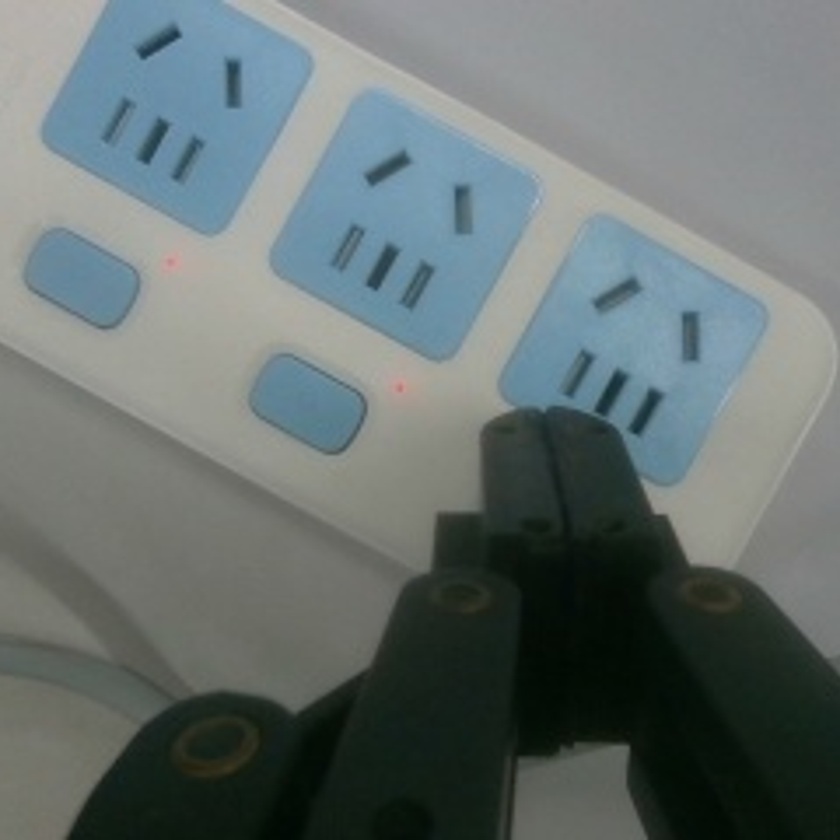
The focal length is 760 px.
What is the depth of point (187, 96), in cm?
12.1
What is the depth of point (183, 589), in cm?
15.3
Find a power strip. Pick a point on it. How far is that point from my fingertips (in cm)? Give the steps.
Where the fingertips would meet: at (534, 464), depth: about 11.2 cm
Power strip: at (222, 218), depth: about 12.2 cm
Ahead = object depth - fingertip depth = 12.2 - 11.2 = 1.0 cm
Right of the fingertips: about -4.9 cm
Down from the fingertips: about -3.9 cm
Distance = sqrt(ahead^2 + right^2 + down^2) = sqrt(1.0^2 + (-4.9)^2 + (-3.9)^2) = 6.3 cm
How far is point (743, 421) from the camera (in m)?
0.124
